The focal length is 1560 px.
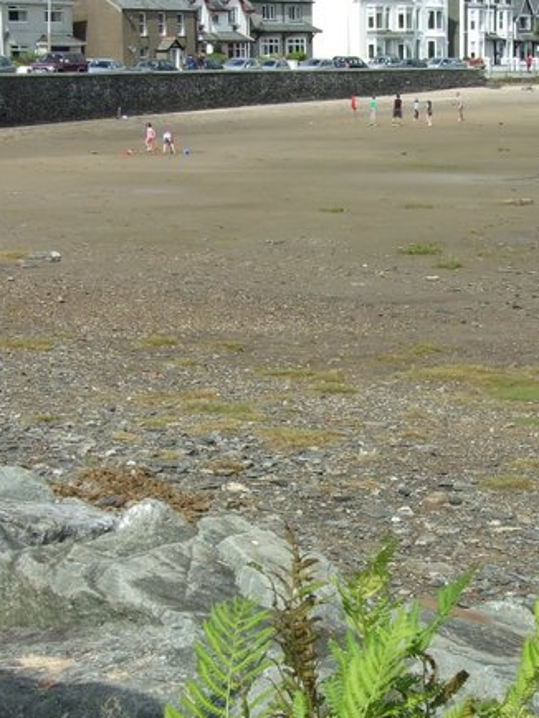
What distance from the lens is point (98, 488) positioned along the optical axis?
12.2m

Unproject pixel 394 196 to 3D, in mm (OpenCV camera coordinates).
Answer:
(3092, -4035, 38534)

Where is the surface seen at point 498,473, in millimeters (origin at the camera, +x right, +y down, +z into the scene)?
(1886, 947, 12792)

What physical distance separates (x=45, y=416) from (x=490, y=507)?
5036 mm

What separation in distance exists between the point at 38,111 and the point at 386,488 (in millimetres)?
57947

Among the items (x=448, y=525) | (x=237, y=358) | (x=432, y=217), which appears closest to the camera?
(x=448, y=525)

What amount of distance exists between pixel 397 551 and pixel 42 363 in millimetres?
8144

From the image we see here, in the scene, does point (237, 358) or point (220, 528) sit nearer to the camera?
point (220, 528)

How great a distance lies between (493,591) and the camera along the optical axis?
9.90 meters

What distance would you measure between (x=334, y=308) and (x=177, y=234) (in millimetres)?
9986

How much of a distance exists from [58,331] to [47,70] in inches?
2313

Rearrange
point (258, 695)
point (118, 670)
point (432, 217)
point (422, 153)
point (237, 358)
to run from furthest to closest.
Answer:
1. point (422, 153)
2. point (432, 217)
3. point (237, 358)
4. point (118, 670)
5. point (258, 695)

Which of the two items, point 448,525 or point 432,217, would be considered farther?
point 432,217

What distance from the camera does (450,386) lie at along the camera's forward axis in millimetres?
16367

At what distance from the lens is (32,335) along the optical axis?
784 inches

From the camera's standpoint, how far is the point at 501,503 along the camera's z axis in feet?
39.1

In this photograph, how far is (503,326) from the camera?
20.1m

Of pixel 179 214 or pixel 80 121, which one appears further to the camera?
pixel 80 121

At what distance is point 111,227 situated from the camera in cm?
3214

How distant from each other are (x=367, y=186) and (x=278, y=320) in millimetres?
21401

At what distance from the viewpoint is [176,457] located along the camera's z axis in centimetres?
1343

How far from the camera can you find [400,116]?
77911mm

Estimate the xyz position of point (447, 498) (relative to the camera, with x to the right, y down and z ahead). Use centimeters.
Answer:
(137, 108, 1204)
